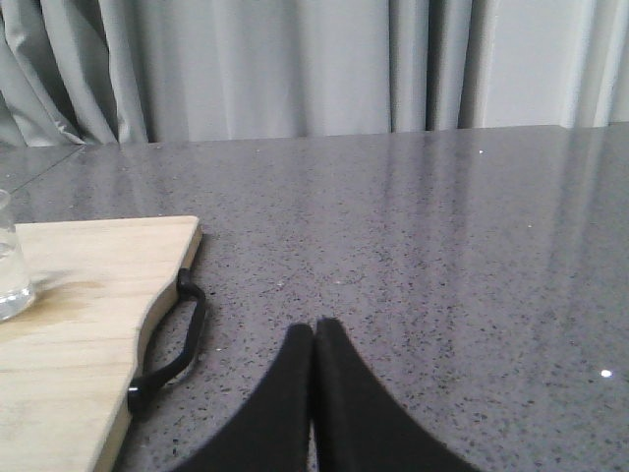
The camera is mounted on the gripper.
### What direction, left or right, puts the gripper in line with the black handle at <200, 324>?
left

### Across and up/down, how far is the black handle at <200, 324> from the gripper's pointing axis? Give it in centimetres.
left: 6.4, then down: 7.3

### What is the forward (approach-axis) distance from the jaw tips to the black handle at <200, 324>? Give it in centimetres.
13.2

